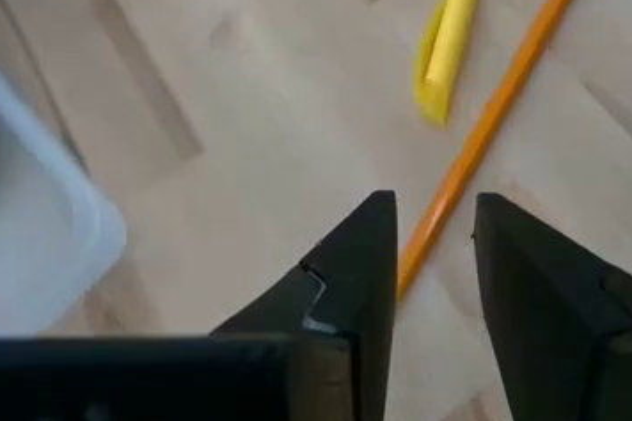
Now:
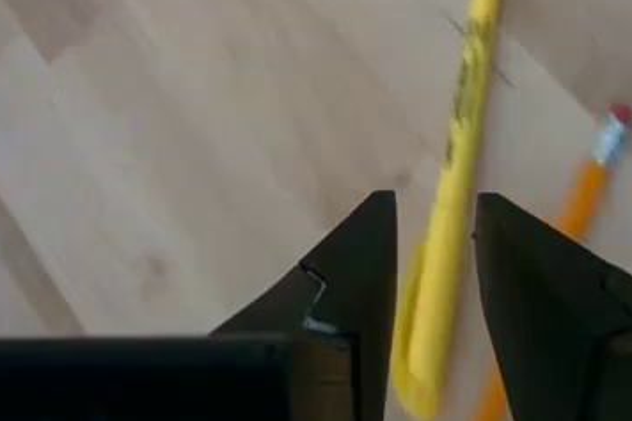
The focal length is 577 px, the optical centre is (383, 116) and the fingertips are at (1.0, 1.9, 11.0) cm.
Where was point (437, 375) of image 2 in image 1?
[452, 72]
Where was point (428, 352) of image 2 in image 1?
[447, 55]
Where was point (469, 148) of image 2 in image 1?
out of view
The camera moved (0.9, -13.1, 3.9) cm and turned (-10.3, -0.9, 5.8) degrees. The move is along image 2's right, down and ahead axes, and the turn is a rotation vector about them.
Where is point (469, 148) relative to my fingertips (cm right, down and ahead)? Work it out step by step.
In image 1: out of view, so can't triangulate
Estimated depth: about 18.8 cm
Right of the camera = (x - centre x) * depth / focal length = (469 - 383) * 18.8 / 577 = 2.8 cm
Down from the camera = (y - centre y) * depth / focal length = (148 - 116) * 18.8 / 577 = 1.0 cm
From the fingertips = (right, down, depth) - fingertips = (2.8, 1.0, 18.8) - (1.0, 1.9, 11.0) = (1.8, -0.9, 7.8) cm
Would the fingertips close on that exact spot? no
